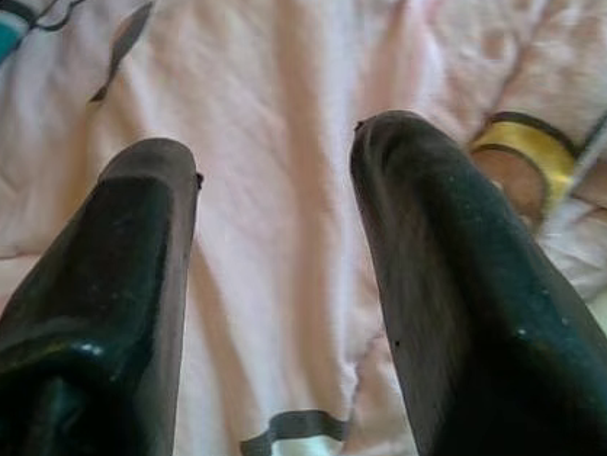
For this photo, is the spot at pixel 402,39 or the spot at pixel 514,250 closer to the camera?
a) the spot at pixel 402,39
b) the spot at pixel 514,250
b) the spot at pixel 514,250
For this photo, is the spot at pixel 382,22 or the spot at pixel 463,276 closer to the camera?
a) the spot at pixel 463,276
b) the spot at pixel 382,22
a) the spot at pixel 463,276
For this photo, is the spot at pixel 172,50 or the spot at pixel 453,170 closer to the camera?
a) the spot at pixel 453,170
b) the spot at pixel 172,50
a) the spot at pixel 453,170
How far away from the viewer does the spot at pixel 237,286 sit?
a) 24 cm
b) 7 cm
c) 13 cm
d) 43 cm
a) 24 cm
